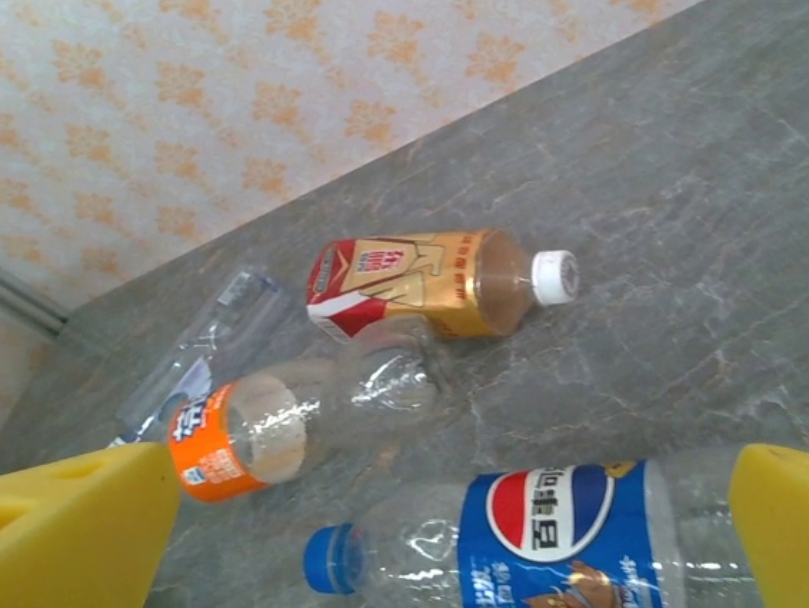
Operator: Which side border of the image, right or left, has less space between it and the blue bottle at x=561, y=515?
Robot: Right.
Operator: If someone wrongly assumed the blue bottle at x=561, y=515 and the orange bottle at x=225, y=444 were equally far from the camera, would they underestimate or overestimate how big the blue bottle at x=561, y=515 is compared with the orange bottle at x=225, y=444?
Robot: Overestimate.
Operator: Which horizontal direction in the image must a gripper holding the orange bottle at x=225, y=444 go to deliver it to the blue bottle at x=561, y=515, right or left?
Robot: Right.
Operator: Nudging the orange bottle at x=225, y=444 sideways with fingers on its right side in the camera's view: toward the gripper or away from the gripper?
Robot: Away from the gripper.
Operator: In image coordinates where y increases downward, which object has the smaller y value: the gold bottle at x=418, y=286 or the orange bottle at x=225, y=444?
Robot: The gold bottle.
